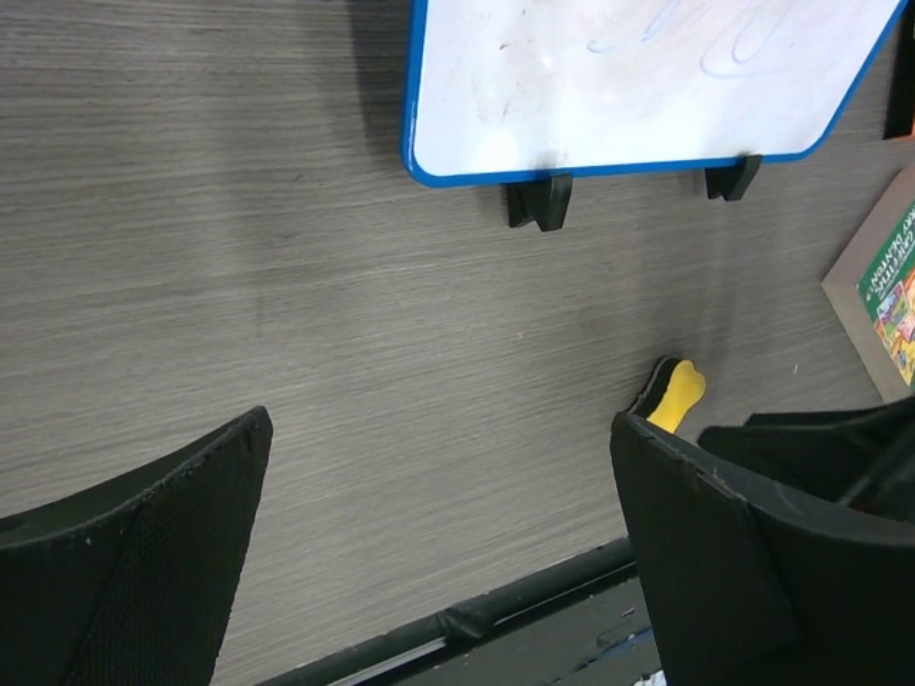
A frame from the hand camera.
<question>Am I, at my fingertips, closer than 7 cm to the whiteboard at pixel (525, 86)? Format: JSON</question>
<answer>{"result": false}</answer>
